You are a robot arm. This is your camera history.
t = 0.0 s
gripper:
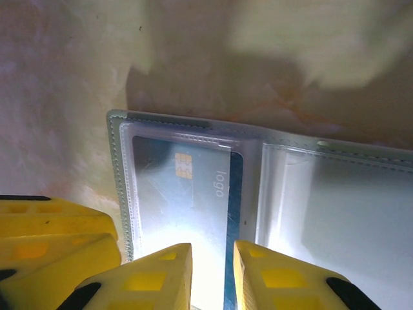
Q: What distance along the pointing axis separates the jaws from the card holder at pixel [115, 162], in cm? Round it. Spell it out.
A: Six centimetres
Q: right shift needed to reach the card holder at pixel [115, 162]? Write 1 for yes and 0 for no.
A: 0
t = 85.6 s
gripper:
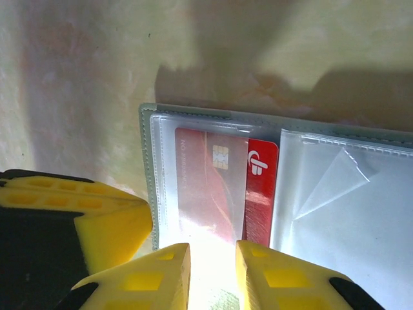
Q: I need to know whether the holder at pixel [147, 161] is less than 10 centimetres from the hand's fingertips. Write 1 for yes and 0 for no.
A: 1
